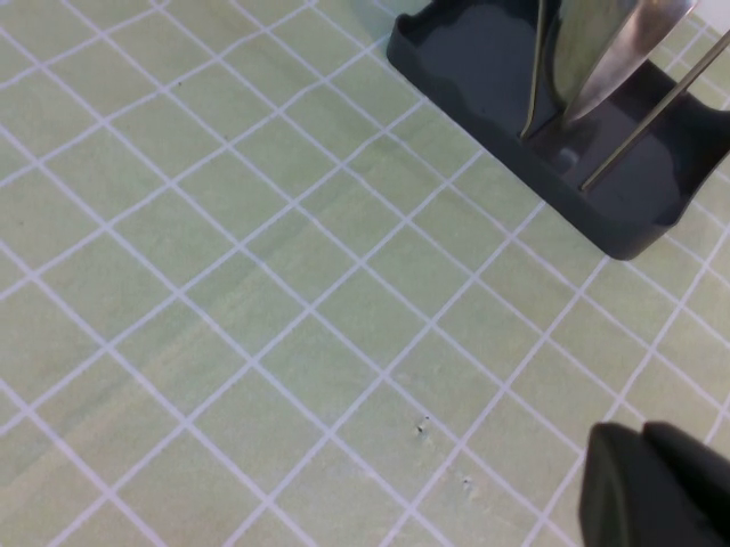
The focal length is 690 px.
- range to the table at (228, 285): 33.3 cm
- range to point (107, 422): 29.0 cm
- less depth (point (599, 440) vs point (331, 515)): Point (599, 440)
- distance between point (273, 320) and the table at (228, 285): 2.8 cm
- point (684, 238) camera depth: 42.6 cm
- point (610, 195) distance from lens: 42.7 cm
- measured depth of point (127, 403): 29.6 cm
